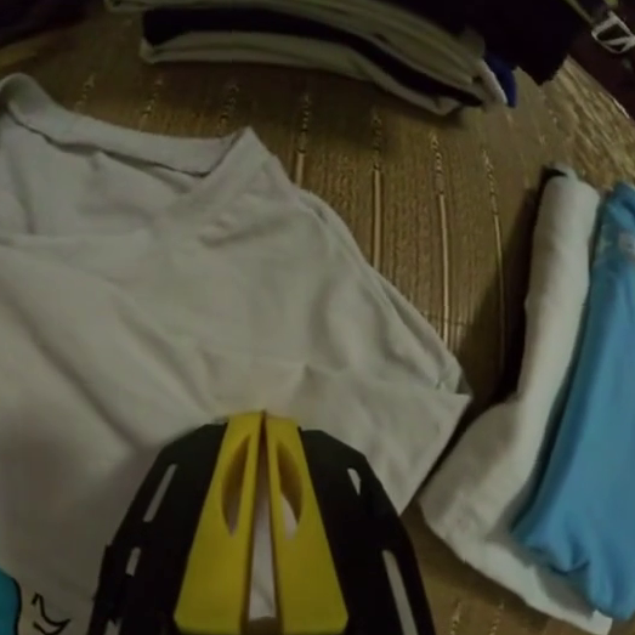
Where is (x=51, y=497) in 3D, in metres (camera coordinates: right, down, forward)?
(-0.157, 0.094, 0.140)

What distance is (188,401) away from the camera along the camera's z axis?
17.8cm

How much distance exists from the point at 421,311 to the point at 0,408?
287mm

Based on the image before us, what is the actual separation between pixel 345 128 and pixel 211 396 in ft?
0.776

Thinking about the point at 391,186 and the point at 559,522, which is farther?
the point at 391,186

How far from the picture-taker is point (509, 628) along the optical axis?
0.716 feet

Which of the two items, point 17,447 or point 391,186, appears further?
point 391,186

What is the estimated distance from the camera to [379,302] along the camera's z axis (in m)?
0.225

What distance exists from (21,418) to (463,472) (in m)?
0.271

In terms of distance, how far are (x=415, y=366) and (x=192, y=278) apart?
0.149 meters

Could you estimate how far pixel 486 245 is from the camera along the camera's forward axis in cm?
28.5

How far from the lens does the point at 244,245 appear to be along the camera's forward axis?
8.27 inches

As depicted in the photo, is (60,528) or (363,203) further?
(363,203)

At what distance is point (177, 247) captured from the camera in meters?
0.200

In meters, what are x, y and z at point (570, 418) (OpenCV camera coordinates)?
(0.165, 0.050, 0.183)

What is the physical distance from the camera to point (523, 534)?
0.149 metres

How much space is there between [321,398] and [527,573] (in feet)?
0.698

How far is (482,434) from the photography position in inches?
7.61

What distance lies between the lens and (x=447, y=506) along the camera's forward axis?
6.98 inches

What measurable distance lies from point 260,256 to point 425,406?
0.139 metres

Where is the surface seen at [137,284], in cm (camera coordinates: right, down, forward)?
(-10.3, -2.4, 18.7)
